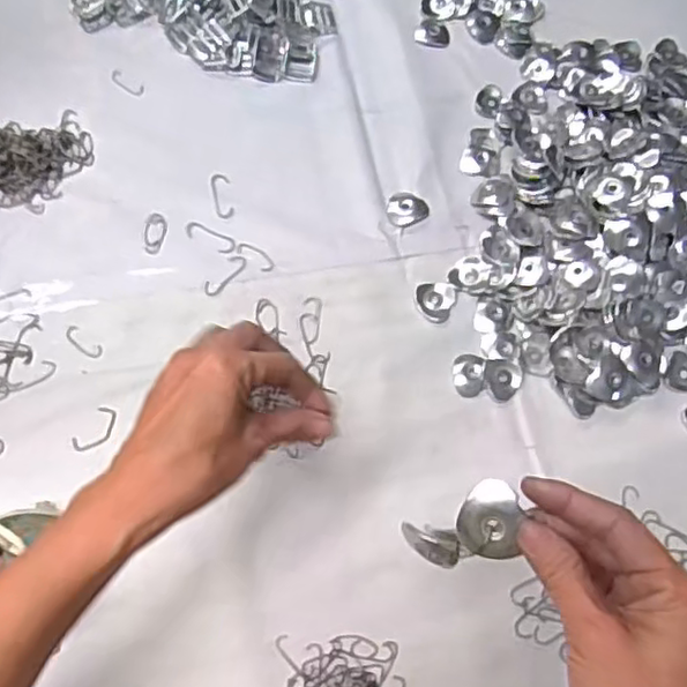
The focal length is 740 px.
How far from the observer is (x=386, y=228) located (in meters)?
0.651

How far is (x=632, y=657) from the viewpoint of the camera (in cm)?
28.0

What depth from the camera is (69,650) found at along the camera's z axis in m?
0.519

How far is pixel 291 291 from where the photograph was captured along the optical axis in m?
0.628

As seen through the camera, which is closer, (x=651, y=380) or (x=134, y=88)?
(x=651, y=380)

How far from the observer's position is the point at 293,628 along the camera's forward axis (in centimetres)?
53.5

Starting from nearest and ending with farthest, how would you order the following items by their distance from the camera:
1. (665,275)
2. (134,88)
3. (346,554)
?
(346,554), (665,275), (134,88)

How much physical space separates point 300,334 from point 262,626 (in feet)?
0.746

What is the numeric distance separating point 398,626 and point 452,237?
32.6 centimetres

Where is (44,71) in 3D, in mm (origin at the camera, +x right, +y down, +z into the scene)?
(-277, -253, 686)

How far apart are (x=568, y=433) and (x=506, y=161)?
0.841 feet

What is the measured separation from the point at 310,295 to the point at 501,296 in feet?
0.540

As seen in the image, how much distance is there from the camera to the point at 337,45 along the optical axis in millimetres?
713

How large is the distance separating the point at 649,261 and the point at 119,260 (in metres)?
0.447

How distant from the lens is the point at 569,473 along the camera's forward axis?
58.5 cm

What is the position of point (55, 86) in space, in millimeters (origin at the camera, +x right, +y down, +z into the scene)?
(-265, -237, 681)

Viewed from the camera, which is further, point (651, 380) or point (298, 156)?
point (298, 156)

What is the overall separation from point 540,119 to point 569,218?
121 millimetres

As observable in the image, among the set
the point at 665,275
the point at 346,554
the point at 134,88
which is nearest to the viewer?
the point at 346,554

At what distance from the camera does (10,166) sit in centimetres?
64.5

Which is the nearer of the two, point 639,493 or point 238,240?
point 639,493

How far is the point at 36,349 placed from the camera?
593 mm

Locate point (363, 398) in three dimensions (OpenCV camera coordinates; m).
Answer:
(0.016, 0.045, 0.594)
